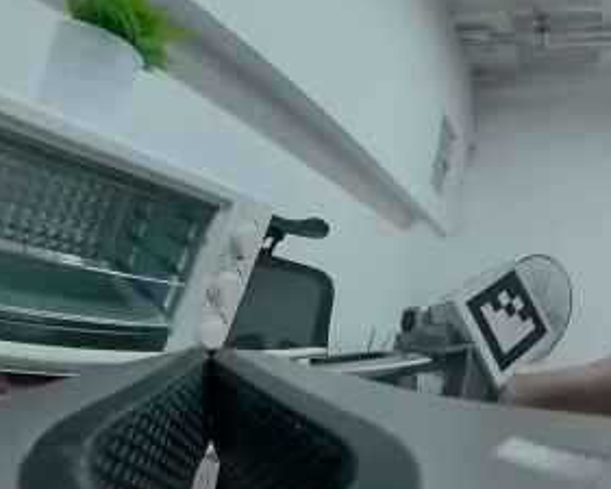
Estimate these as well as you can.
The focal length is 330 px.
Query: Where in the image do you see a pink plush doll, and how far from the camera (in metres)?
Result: I can't see the pink plush doll here.
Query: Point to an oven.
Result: (51,231)
